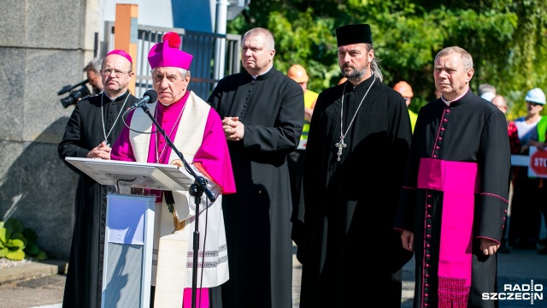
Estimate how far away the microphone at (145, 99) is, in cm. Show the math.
Opposite edges: (129, 107), (157, 99)
Real size across the view ~ 16.7 cm
Size in the image = sqrt((157 - 129)**2 + (107 - 99)**2) = 29 px
Focal length ~ 1730 px
Distance from the camera = focal length * real size / size in the image = 1730 * 16.7 / 29 = 996.2 cm
